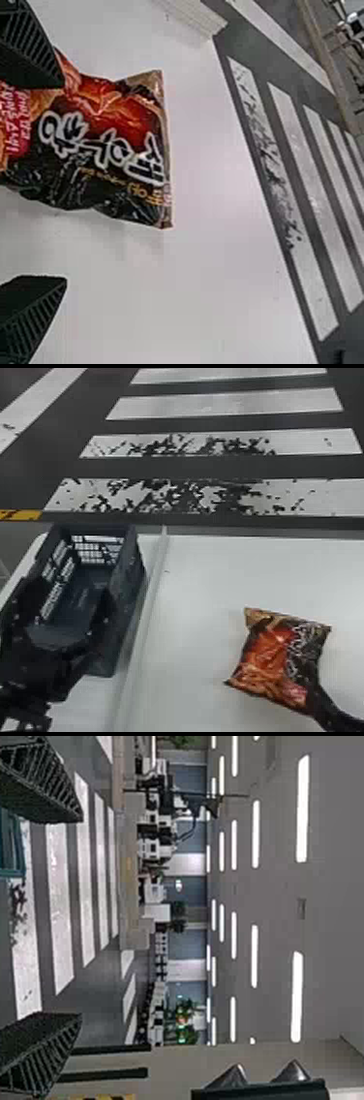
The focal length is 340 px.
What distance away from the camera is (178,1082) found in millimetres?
2574

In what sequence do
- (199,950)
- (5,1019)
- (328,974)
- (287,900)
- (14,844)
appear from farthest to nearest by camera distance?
(199,950) → (287,900) → (328,974) → (5,1019) → (14,844)

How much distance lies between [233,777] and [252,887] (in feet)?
10.698

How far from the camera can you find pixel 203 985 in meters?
11.598

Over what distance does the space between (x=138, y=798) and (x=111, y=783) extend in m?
0.713

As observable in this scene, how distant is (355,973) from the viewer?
289.5cm

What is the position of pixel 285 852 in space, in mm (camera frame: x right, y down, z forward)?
(1486, -950, 4735)

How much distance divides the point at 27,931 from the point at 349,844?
110.74 inches

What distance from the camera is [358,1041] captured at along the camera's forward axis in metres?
2.849

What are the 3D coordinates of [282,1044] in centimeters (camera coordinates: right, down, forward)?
(93.6, 118.1, 307.0)

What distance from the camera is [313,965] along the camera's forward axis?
3.815m

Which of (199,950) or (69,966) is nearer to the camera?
(69,966)

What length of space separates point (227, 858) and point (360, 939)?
6.615 metres

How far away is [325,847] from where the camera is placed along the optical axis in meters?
3.457

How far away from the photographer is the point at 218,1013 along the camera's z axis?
1028.5 cm

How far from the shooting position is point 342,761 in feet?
10.105

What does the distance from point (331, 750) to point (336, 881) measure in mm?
1336

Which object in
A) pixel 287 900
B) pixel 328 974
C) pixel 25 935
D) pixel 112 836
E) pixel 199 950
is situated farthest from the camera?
pixel 199 950

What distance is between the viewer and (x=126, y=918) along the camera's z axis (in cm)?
685.7

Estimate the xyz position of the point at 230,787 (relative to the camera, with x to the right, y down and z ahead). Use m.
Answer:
(1.271, -3.349, 8.594)

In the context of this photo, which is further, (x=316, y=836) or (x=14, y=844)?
(x=316, y=836)

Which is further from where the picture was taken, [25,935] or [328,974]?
[328,974]

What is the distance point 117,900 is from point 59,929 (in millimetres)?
3194
